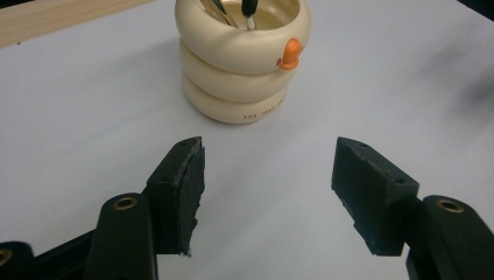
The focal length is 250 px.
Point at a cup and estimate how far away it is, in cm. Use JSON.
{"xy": [239, 61], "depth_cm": 16.7}
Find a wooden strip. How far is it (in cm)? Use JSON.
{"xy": [33, 19], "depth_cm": 30.0}
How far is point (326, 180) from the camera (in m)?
0.23
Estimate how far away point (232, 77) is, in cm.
18.2
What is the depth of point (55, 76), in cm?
24.0
